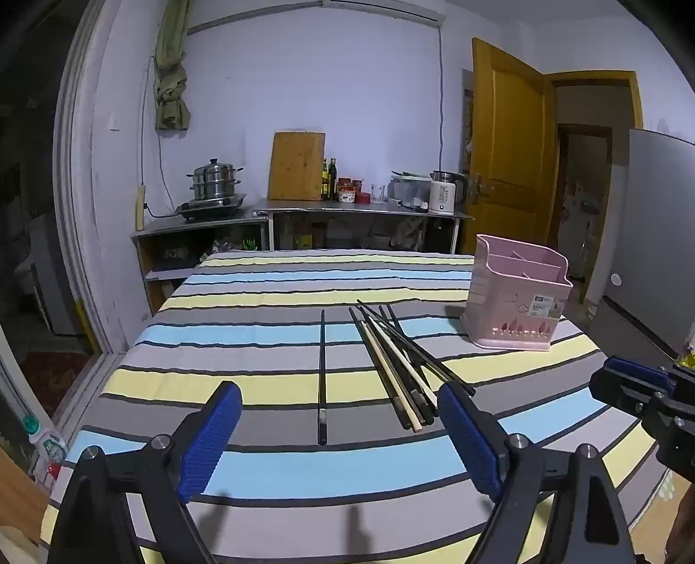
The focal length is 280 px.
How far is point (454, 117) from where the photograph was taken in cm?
163.4

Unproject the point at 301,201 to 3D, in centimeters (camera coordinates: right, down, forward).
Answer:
(-26.9, -47.9, 157.5)

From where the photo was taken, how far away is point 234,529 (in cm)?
12.4

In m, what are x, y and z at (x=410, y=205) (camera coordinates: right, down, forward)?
(0.371, -0.452, 1.561)

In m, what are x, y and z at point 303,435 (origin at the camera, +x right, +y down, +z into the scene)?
(-0.039, 0.135, 0.217)

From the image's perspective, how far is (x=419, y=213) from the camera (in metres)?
1.395

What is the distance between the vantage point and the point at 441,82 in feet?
4.947

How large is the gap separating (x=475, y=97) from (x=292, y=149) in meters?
1.173

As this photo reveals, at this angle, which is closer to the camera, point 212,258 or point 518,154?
point 212,258

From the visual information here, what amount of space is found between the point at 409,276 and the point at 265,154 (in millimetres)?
1400

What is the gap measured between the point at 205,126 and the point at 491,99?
1773 millimetres

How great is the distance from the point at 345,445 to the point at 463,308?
0.340 metres

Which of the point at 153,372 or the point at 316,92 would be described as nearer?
the point at 153,372

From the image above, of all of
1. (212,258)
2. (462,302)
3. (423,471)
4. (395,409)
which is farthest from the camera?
(212,258)

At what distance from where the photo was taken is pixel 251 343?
0.336 meters

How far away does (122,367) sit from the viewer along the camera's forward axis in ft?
0.836

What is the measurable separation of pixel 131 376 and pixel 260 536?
246 millimetres

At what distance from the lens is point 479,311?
0.357 metres

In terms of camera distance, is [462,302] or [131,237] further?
[131,237]

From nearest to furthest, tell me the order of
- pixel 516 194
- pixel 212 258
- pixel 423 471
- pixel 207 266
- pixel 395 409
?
pixel 423 471, pixel 395 409, pixel 207 266, pixel 212 258, pixel 516 194

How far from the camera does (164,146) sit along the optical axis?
4.443ft

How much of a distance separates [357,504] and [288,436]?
0.088m

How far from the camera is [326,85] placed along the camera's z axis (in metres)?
1.442
